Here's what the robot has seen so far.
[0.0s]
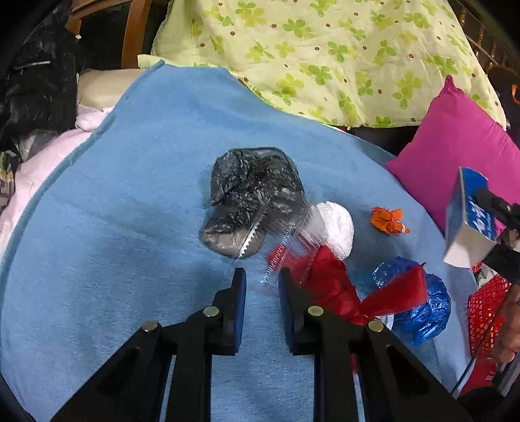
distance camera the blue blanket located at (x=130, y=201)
18.3cm
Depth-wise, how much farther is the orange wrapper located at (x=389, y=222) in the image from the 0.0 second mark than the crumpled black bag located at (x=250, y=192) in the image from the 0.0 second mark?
6.5cm
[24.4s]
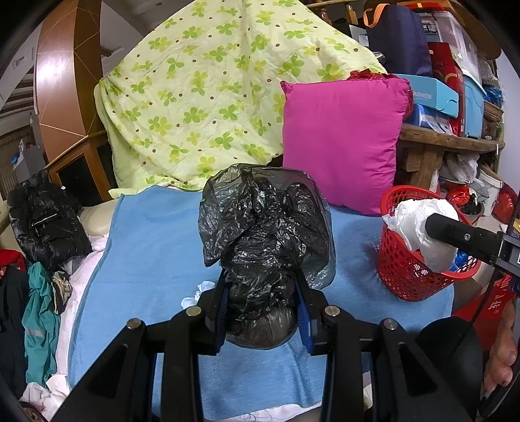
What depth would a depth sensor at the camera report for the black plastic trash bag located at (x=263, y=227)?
10.5cm
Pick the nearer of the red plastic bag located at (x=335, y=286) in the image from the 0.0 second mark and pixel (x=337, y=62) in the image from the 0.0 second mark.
The red plastic bag located at (x=335, y=286) in the image from the 0.0 second mark
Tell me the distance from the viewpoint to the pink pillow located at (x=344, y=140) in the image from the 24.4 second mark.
44.8cm
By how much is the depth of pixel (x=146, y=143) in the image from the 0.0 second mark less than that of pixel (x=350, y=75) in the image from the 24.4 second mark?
22.8cm
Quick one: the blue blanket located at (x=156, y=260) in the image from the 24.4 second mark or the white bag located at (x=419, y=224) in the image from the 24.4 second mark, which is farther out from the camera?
The blue blanket
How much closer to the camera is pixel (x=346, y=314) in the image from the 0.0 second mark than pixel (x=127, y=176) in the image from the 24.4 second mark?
81.3cm
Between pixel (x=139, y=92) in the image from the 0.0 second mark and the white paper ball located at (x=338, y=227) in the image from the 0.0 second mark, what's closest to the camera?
The white paper ball located at (x=338, y=227) in the image from the 0.0 second mark
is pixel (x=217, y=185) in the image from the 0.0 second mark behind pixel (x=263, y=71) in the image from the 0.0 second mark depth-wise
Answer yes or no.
No
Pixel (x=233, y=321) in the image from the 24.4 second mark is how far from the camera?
9.0cm
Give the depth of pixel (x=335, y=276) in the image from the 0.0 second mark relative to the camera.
14.4cm
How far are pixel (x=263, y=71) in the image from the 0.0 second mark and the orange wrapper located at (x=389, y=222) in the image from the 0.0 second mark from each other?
60.4cm
